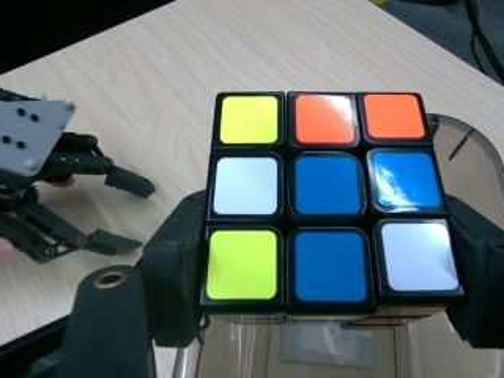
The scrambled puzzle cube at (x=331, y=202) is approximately 6 centimetres in width.
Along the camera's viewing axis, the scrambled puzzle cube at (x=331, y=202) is 8 centimetres out.
